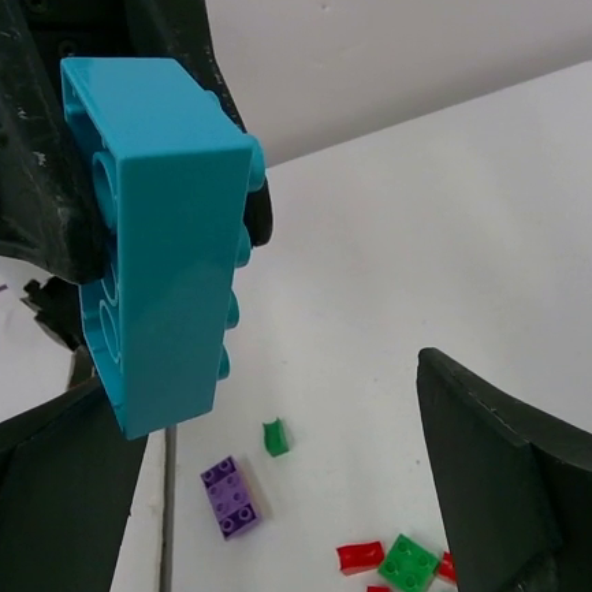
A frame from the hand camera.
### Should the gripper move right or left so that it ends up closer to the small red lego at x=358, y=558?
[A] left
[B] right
B

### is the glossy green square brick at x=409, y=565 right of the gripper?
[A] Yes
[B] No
A

